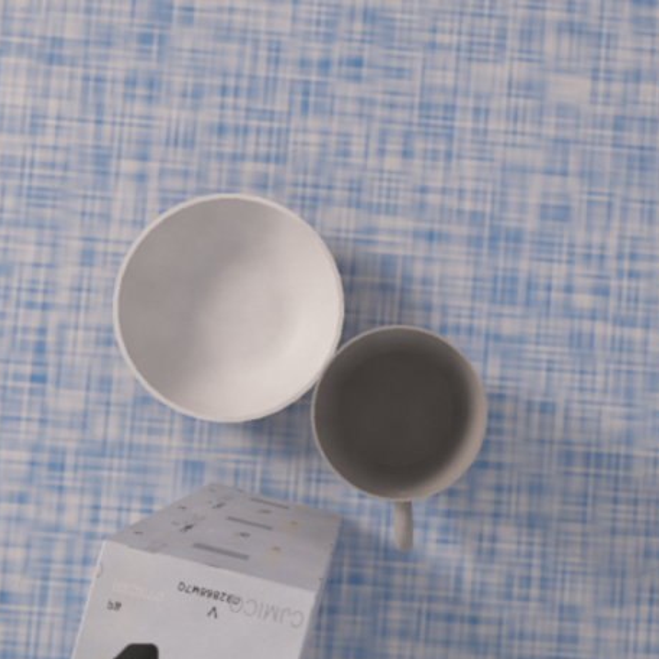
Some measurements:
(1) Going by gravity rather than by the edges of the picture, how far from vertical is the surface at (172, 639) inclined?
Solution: approx. 90 degrees
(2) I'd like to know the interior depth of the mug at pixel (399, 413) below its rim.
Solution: approx. 10.6 centimeters
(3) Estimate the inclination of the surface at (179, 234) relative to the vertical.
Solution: approx. 39 degrees
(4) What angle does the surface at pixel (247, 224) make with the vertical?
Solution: approx. 44 degrees
